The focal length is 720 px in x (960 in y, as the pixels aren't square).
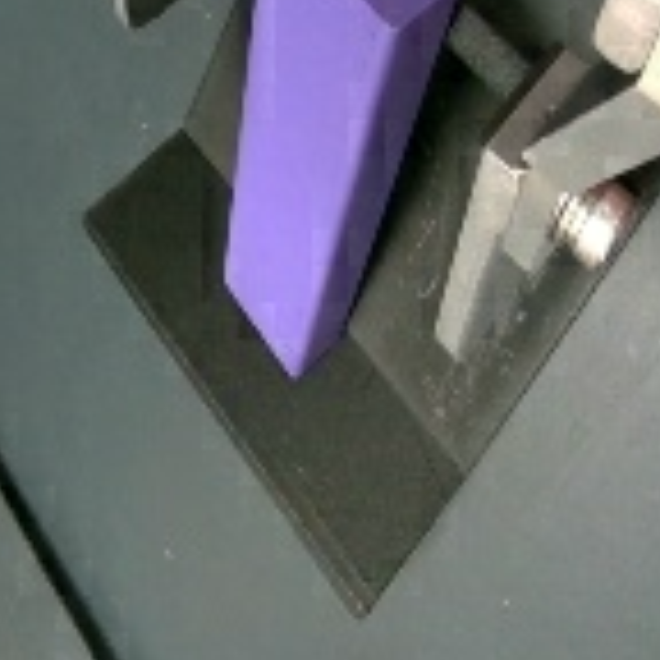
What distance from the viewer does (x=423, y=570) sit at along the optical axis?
0.215 meters

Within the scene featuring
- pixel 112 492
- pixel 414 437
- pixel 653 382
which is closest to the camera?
pixel 653 382

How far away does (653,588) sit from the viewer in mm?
187

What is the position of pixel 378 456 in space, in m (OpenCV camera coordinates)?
(0.013, 0.025, 0.198)

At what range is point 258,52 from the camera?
0.144 meters

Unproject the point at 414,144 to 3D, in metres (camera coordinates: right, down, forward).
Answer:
(0.022, -0.038, 0.193)

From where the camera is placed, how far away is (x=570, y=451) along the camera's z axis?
0.629 feet

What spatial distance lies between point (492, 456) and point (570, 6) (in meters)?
0.090

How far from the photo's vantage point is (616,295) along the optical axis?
0.596 ft

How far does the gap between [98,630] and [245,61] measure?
181mm

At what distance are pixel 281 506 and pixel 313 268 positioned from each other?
5.4 cm

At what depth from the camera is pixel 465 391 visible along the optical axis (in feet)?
0.640

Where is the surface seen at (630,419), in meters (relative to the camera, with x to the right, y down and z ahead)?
(0.073, 0.016, 0.184)

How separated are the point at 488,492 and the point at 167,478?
116 mm

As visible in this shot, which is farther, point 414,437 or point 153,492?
point 153,492

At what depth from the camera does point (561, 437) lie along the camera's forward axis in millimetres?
192

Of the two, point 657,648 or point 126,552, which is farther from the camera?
point 126,552

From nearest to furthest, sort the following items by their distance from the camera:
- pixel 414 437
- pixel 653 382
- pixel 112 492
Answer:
pixel 653 382, pixel 414 437, pixel 112 492

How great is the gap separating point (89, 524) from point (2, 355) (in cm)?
6.8

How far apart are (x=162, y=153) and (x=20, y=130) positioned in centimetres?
8.9

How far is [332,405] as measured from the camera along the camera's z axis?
20.1 centimetres

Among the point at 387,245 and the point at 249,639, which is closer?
the point at 387,245

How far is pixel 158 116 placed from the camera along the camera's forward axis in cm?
24.1
